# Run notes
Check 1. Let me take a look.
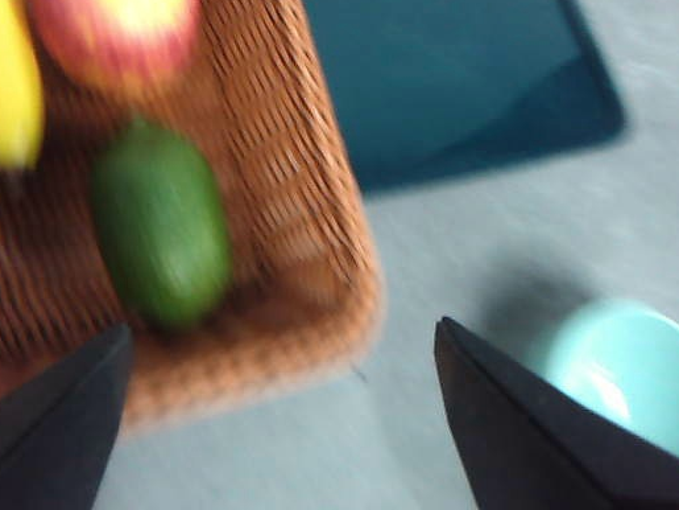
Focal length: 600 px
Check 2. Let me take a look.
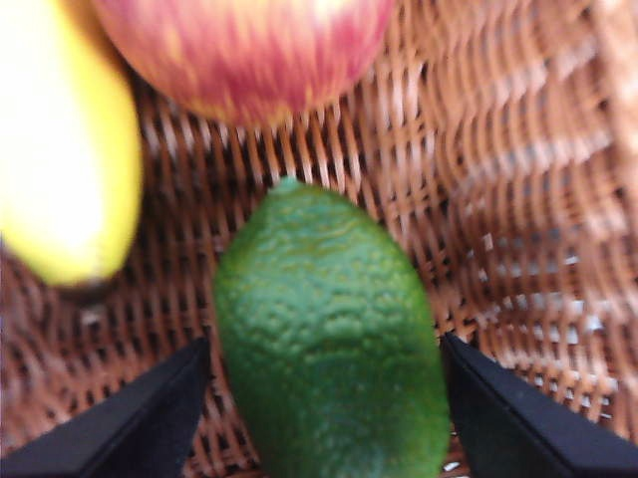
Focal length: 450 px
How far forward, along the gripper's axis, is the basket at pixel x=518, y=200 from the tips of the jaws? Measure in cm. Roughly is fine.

2

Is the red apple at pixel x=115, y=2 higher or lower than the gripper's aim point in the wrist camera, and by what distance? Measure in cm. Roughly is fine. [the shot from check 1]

up: 6

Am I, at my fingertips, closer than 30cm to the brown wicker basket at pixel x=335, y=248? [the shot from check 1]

yes

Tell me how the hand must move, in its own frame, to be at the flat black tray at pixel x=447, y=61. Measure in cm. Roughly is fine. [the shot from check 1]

right: 10, then up: 1, then forward: 29

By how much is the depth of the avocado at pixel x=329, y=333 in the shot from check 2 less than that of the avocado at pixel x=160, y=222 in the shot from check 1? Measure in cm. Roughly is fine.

14

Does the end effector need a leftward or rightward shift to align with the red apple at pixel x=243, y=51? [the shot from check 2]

left

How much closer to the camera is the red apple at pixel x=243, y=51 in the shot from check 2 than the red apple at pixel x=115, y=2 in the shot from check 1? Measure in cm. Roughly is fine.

15

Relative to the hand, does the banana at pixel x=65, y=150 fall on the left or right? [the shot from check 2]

left

